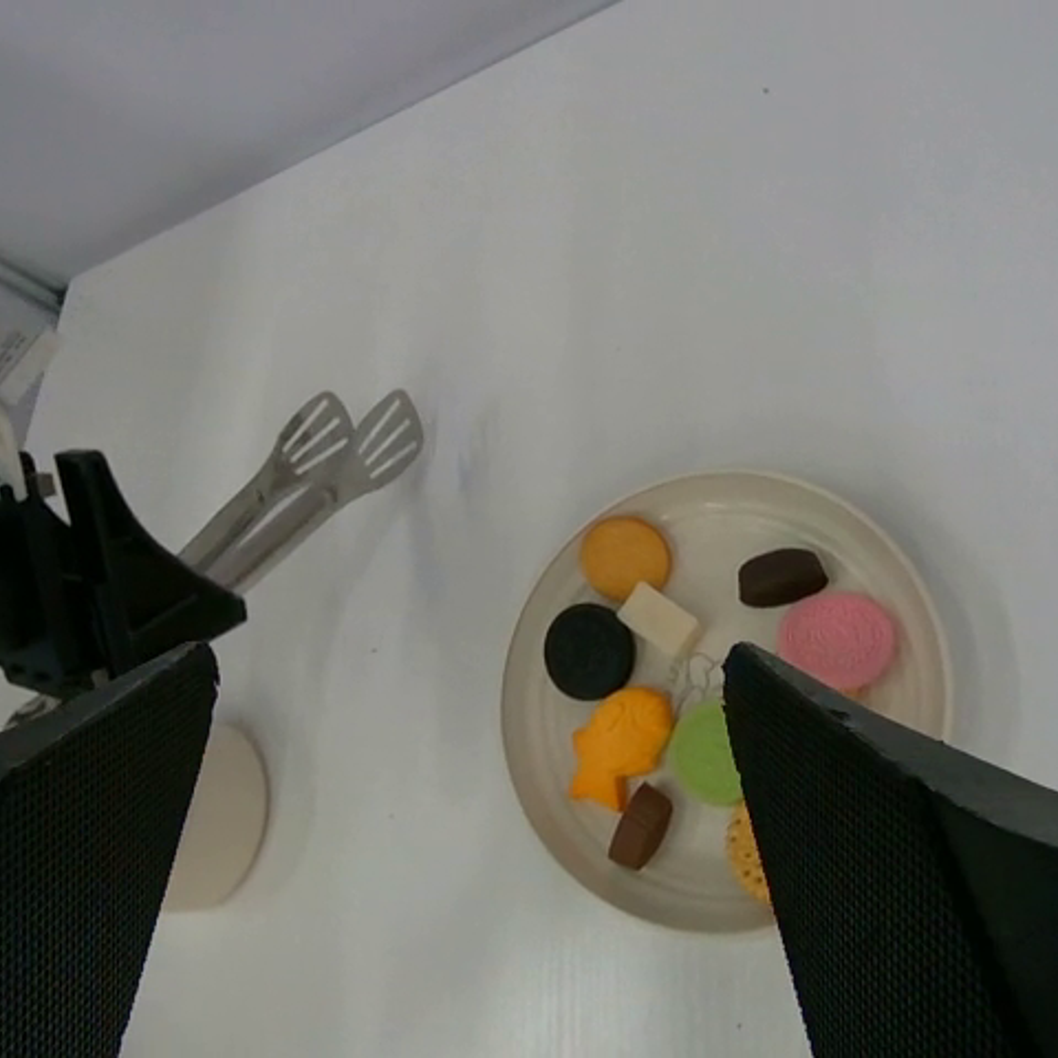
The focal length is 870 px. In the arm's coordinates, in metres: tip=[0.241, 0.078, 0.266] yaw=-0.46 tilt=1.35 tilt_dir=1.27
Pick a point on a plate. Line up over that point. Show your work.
Plate: at (721, 519)
Where the gripper would land: (831, 810)
Offset right in the image ≈ -0.025 m
Offset up in the image ≈ 0.130 m
Image right, in the arm's axes = (cos(yaw), sin(yaw)) = (cos(-0.46), sin(-0.46)) = (0.896, -0.444)
Image up, in the arm's axes = (-sin(yaw), cos(yaw)) = (0.444, 0.896)
Move = offset right · image right + offset up · image up = -0.025 · (0.896, -0.444) + 0.130 · (0.444, 0.896) = (0.035, 0.128) m
New position = tip + move = (0.241, 0.078) + (0.035, 0.128) = (0.276, 0.206) m
Length of the move = √(0.035² + 0.128²) = 0.133 m
Lined up already (within 0.02 m)? 0.133 ≥ 0.02, so no
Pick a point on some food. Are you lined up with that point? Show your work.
Food: at (620, 743)
Where the gripper would land: (831, 810)
Offset right in the image ≈ -0.081 m
Offset up in the image ≈ 0.032 m
Image right, in the arm's axes = (cos(yaw), sin(yaw)) = (cos(-0.46), sin(-0.46)) = (0.896, -0.444)
Image up, in the arm's axes = (-sin(yaw), cos(yaw)) = (0.444, 0.896)
Move = offset right · image right + offset up · image up = -0.081 · (0.896, -0.444) + 0.032 · (0.444, 0.896) = (-0.058, 0.065) m
New position = tip + move = (0.241, 0.078) + (-0.058, 0.065) = (0.183, 0.143) m
Length of the move = √((-0.058)² + 0.065²) = 0.087 m
Lined up (within 0.02 m)? 0.087 ≥ 0.02, so no
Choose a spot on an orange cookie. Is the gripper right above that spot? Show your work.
Orange cookie: at (624, 552)
Where the gripper would land: (831, 810)
Offset right in the image ≈ -0.070 m
Offset up in the image ≈ 0.121 m
Image right, in the arm's axes = (cos(yaw), sin(yaw)) = (cos(-0.46), sin(-0.46)) = (0.896, -0.444)
Image up, in the arm's axes = (-sin(yaw), cos(yaw)) = (0.444, 0.896)
Move = offset right · image right + offset up · image up = -0.070 · (0.896, -0.444) + 0.121 · (0.444, 0.896) = (-0.009, 0.139) m
New position = tip + move = (0.241, 0.078) + (-0.009, 0.139) = (0.232, 0.217) m
Length of the move = √((-0.009)² + 0.139²) = 0.139 m
Lined up (within 0.02 m)? 0.139 ≥ 0.02, so no
